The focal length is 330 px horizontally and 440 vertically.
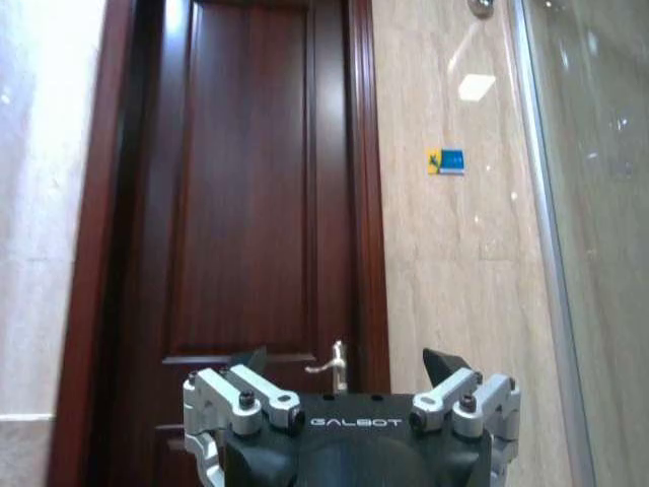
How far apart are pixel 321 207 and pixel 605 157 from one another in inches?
37.25

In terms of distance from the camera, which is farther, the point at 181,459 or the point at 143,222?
the point at 143,222

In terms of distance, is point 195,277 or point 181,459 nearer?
point 181,459

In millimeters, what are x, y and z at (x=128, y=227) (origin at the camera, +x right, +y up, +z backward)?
(-602, 40, -969)

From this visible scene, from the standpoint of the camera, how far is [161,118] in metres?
1.08

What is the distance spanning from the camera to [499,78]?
1128 mm

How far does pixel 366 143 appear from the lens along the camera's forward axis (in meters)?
1.02

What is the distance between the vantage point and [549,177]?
1.03 m

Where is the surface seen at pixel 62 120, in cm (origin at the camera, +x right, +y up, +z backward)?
(-76.9, 26.9, -92.9)

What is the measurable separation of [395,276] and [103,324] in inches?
31.56

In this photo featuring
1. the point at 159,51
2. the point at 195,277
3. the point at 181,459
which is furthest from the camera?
the point at 159,51

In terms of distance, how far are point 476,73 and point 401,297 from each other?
65.2 cm

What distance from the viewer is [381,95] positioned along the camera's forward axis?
1073 mm

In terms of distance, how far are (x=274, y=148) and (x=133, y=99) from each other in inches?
17.62

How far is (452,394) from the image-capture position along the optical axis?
0.458ft

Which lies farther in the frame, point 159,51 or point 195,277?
point 159,51

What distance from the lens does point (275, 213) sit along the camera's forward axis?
3.496 feet

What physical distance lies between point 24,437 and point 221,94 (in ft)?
2.93

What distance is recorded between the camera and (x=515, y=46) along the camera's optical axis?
1.15 m

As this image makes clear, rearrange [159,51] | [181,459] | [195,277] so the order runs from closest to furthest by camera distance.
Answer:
[181,459] < [195,277] < [159,51]

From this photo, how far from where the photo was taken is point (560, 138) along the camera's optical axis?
1050 millimetres

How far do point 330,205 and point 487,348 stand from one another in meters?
0.57

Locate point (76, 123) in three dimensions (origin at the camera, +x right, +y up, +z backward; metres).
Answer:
(-0.731, 0.263, -0.933)
